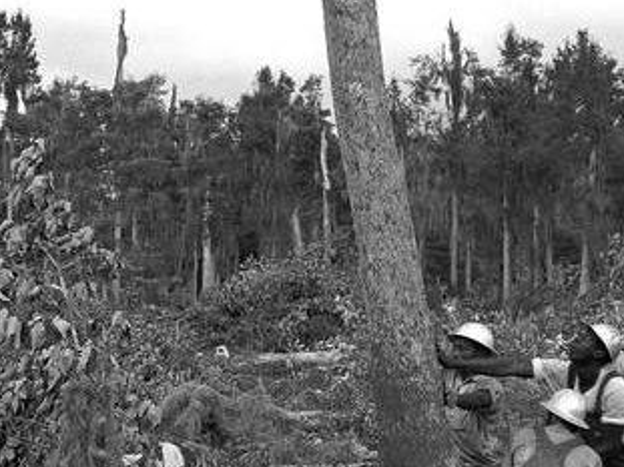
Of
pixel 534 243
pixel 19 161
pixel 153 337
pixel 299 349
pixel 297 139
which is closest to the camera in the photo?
pixel 19 161

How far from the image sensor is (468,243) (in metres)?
49.8

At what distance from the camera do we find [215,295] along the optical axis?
24.8m

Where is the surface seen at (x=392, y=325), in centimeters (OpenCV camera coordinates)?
(42, 48, 769)

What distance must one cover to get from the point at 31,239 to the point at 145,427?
115 centimetres

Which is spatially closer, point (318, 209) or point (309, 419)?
point (309, 419)

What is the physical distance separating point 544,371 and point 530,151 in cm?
3446

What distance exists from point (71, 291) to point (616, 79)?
5081cm

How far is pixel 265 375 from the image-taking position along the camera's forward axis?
17.3 metres

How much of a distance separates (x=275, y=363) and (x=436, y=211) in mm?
36001

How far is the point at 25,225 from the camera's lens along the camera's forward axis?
6324 millimetres

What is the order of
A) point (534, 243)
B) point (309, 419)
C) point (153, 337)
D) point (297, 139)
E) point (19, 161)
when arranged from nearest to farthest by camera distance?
1. point (19, 161)
2. point (309, 419)
3. point (153, 337)
4. point (534, 243)
5. point (297, 139)

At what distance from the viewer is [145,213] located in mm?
44871

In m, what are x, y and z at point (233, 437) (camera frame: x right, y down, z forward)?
(-0.56, 1.46, 10.53)

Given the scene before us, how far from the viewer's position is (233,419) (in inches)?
424

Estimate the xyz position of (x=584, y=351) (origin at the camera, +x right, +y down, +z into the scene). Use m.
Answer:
(1.32, 0.57, 7.13)

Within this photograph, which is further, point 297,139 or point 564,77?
point 297,139

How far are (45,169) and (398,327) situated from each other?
201 cm

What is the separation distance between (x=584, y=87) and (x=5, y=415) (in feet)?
139

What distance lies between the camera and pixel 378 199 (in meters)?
7.75

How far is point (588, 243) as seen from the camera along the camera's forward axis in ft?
146

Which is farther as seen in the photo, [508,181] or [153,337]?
[508,181]

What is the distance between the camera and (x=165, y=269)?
152ft
